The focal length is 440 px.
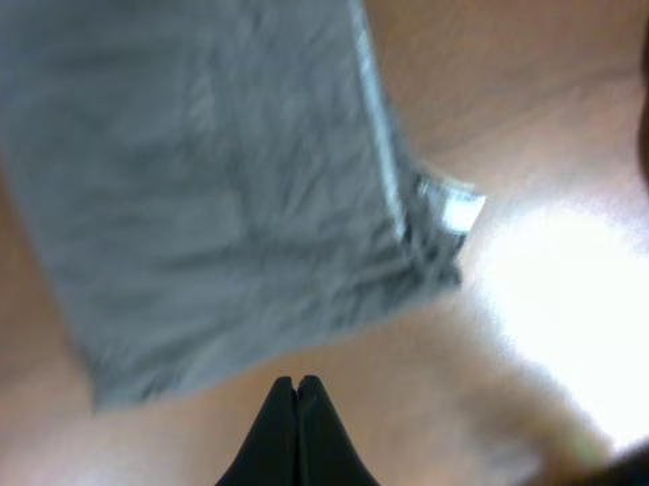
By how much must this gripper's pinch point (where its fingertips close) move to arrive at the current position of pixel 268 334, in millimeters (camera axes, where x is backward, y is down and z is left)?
(-230, 34, 36)

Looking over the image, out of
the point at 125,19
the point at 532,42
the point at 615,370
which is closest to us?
the point at 125,19

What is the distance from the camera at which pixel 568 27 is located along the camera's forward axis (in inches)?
13.22

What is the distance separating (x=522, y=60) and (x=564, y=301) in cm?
19.4

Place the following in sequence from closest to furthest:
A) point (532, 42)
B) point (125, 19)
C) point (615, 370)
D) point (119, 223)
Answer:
point (125, 19), point (119, 223), point (532, 42), point (615, 370)

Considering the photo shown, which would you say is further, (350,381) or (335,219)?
(350,381)

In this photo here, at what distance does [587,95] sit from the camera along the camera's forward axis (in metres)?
0.34

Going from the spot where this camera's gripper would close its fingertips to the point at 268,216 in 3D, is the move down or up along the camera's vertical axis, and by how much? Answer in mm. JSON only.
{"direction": "up", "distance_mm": 52}

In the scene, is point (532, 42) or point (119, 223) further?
point (532, 42)

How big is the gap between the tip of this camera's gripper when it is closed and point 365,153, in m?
0.23

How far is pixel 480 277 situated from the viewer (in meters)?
0.35

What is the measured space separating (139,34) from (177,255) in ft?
0.49

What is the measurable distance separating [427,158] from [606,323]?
8.19 inches

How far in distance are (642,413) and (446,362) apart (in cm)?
18.8

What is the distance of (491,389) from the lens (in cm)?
36.9

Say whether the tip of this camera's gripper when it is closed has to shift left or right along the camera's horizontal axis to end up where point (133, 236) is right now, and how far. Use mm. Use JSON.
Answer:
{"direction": "left", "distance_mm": 132}

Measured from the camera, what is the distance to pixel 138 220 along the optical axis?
30.6cm

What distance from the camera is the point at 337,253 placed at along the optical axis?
0.31 m

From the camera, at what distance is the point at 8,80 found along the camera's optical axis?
27.2 centimetres

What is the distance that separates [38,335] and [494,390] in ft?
1.19

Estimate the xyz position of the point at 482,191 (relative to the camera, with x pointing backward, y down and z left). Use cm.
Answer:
(-34.4, -4.0, -12.1)

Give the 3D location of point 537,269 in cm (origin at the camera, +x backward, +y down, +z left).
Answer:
(-35.9, 2.1, -17.0)

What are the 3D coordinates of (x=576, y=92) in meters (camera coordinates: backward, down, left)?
(-0.343, -0.115, -0.192)

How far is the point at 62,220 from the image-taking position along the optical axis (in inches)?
11.92

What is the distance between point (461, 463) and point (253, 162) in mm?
303

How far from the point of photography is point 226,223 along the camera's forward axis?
11.89 inches

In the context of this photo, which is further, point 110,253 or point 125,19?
point 110,253
